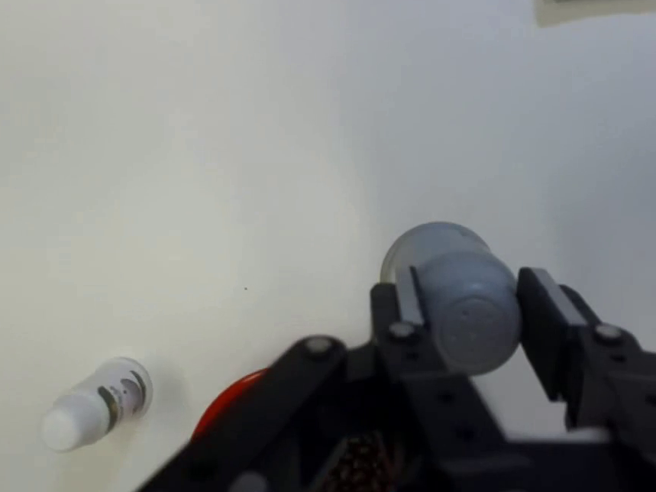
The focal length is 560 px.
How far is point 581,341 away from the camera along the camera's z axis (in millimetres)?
123

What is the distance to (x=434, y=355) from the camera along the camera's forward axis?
0.385ft

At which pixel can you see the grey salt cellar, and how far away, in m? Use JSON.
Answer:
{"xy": [475, 333], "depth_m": 0.161}

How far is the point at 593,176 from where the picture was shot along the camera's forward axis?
0.318m

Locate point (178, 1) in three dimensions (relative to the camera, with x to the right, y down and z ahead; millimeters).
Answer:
(-100, -164, 382)

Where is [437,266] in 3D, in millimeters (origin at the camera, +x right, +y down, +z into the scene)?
(33, 6, 167)

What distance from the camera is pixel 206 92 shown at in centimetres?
38.1

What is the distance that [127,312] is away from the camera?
0.413 m

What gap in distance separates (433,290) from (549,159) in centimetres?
20.0

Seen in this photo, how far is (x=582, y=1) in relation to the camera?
309mm

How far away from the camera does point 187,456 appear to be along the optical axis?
0.091 meters

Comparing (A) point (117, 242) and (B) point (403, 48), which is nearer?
(B) point (403, 48)

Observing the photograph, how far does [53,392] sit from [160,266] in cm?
14.0

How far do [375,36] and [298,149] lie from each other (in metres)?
0.085

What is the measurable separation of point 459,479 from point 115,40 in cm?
40.0

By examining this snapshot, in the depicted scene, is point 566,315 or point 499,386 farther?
point 499,386

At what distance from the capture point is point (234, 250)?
38.4cm

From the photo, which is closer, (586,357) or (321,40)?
(586,357)
